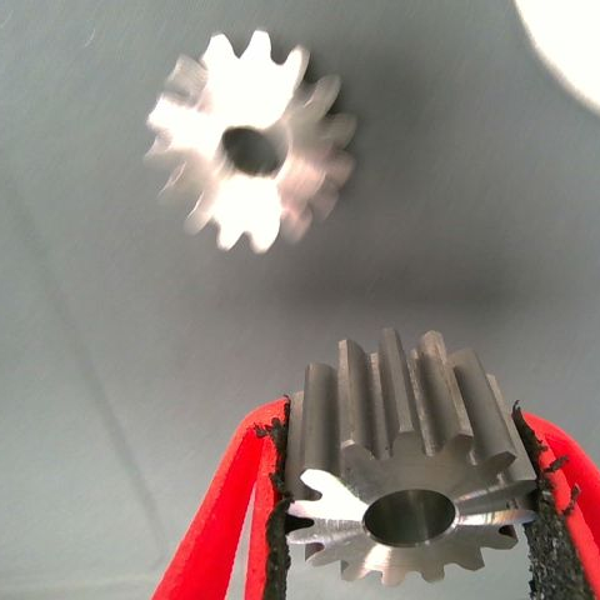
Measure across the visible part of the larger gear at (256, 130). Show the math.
Real size: about 4.8 cm
Opposite edges: (211, 220), (299, 46)
Apparent size = sqrt((299 - 211)^2 + (220 - 46)^2) = 195 px
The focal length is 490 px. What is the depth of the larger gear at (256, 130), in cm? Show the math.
Depth = focal length * real size / apparent size = 490 * 4.8 / 195 = 12.1 cm
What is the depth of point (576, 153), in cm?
15.5
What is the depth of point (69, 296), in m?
0.175
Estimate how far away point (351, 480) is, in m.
0.076
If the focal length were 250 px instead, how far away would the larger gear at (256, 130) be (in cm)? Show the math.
Depth = focal length * real size / apparent size = 250 * 4.8 / 195 = 6.2 cm
